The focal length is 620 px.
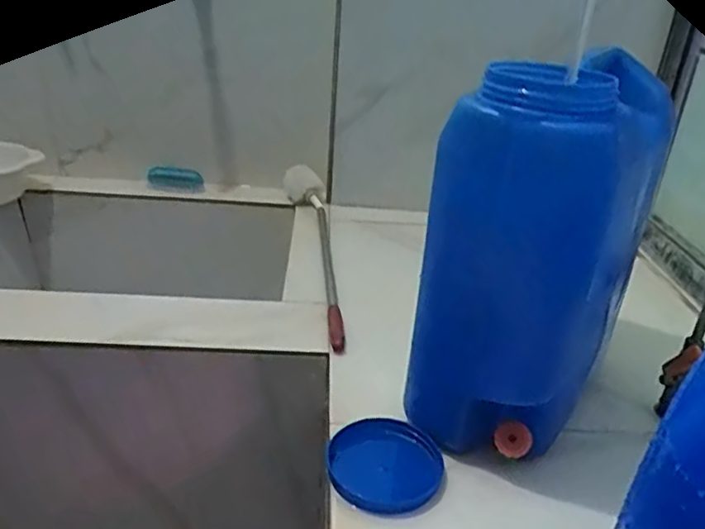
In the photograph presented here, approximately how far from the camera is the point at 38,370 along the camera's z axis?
2.683 feet

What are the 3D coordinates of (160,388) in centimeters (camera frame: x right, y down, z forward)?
(-26.4, 17.0, 84.9)

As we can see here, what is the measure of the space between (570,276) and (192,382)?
20.73 inches

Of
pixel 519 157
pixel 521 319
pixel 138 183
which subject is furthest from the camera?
pixel 138 183

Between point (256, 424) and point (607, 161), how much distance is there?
0.59m

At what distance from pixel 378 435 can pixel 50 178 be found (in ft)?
2.55

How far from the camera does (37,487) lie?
2.971 ft

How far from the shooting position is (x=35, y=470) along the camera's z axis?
89.5cm

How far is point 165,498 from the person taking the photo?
936 millimetres

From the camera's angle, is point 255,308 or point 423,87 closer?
point 255,308

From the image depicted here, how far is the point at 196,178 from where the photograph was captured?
126.3cm

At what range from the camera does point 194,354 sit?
0.83 meters

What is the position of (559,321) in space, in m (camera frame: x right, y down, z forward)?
(0.199, 0.055, 0.595)

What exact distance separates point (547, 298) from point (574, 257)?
0.164 feet

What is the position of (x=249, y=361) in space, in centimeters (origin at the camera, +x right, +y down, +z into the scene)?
(-14.1, 13.3, 84.3)

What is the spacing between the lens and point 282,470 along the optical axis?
0.93 metres

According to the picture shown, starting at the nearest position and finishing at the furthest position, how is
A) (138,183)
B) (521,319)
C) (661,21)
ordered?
(521,319) < (661,21) < (138,183)

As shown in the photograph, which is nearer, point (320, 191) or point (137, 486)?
point (137, 486)

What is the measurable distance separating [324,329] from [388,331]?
103 millimetres

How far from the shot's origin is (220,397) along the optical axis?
0.87 metres

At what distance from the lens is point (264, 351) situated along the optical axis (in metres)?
0.83

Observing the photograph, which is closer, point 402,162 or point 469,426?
point 469,426

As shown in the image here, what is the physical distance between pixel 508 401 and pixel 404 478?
0.439 feet
